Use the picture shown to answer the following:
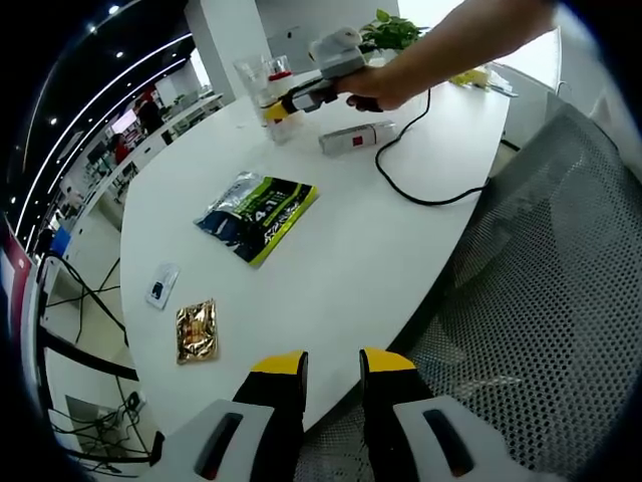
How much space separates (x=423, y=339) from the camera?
0.478 feet

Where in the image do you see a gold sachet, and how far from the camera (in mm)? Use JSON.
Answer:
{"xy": [196, 331], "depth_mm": 175}

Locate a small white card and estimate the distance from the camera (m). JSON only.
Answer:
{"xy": [161, 285], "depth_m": 0.218}

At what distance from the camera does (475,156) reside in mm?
250

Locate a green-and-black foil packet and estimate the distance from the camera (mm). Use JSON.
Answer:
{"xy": [255, 216], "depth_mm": 242}

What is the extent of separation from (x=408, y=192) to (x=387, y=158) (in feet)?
0.252

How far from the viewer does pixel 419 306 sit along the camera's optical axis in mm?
157

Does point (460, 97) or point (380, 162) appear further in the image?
point (460, 97)

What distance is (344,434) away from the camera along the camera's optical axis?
0.373 feet

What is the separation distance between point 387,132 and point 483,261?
0.780 ft

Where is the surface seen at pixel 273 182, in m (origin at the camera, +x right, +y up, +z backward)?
(-0.079, 0.098, -0.272)

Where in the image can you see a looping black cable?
(429, 203)

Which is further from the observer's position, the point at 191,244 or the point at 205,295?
the point at 191,244

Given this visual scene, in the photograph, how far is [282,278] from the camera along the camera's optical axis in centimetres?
19.3

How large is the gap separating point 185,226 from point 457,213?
1.227 feet

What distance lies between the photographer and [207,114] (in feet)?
8.791

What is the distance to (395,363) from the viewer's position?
90 mm

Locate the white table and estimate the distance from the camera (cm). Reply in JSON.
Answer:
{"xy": [351, 260], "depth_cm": 19.0}

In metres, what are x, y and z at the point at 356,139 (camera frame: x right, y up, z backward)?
(0.038, 0.169, -0.278)

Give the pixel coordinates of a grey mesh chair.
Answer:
[532, 301]

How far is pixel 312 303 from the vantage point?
0.572 feet

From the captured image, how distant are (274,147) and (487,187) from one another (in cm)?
35.3

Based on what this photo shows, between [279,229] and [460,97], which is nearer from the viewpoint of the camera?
[279,229]
